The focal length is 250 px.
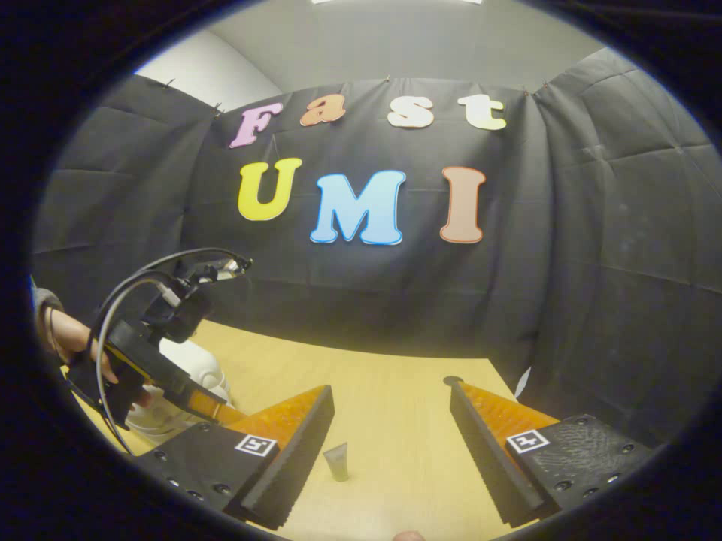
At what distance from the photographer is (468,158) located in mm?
705

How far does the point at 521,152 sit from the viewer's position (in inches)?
24.73

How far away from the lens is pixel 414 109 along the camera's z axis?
0.741 metres

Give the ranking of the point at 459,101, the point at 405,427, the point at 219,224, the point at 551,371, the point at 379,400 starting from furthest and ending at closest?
the point at 219,224
the point at 459,101
the point at 551,371
the point at 379,400
the point at 405,427

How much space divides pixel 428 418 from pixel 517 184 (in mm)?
836

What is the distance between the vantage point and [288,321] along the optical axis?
0.874m

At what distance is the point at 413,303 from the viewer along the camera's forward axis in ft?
2.525

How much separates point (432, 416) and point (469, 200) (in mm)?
722

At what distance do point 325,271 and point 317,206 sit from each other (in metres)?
0.271

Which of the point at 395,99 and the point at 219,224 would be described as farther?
the point at 219,224

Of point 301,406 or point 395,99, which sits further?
point 395,99

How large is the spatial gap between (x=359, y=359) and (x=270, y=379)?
0.262 metres

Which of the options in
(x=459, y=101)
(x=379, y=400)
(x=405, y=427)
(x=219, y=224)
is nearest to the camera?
(x=405, y=427)

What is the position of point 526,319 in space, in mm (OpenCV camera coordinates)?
(561, 191, 661)

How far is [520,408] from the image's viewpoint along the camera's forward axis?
0.085 meters

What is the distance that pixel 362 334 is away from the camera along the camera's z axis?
81.0cm

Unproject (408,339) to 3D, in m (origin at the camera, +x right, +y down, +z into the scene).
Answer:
(0.159, 0.267, 0.776)

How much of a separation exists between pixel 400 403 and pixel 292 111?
1.346m

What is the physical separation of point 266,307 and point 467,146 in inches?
40.54

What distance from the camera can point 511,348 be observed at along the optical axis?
0.680 meters

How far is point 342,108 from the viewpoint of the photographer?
2.678 feet

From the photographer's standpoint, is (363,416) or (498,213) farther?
(498,213)

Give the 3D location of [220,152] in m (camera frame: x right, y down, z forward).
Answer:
(-0.771, -0.701, 0.965)
